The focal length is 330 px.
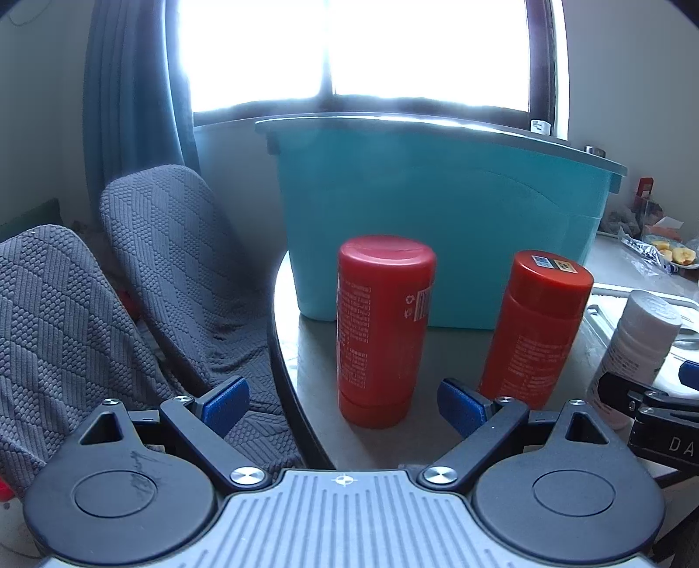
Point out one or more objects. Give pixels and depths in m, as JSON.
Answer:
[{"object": "tabletop", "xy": [445, 349], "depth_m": 0.268}]

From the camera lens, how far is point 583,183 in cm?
19.5

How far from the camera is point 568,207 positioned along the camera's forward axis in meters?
0.209

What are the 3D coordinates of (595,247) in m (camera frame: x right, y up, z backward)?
(0.559, 0.124, -0.573)

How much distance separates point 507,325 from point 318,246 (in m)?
0.157

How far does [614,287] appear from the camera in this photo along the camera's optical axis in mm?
343

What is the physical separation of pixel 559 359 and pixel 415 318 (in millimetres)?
90

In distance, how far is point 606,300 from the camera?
0.324 metres

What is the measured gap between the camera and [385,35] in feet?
2.620

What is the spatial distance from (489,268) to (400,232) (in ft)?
0.261

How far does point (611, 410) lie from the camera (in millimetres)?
167

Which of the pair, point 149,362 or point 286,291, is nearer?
point 286,291

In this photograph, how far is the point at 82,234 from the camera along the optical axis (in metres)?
1.012

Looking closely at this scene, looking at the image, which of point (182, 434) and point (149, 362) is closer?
point (182, 434)

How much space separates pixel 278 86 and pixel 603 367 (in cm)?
114.5

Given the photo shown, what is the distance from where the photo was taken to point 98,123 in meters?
0.697

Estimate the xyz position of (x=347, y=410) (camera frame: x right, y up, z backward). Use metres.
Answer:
(0.000, -0.068, -0.201)
